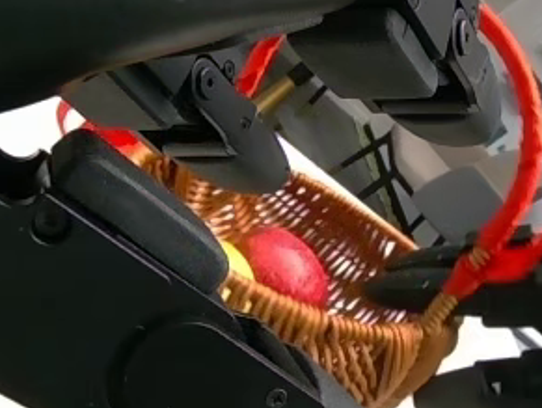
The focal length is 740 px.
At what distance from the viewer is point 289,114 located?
326.6 centimetres

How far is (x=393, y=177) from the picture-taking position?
3.265 metres

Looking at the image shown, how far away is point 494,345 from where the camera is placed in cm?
81.1

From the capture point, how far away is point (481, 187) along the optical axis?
9.475 feet

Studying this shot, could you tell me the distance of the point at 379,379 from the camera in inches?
12.34

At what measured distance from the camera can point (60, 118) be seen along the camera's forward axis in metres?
0.455

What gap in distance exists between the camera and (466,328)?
77.0 centimetres
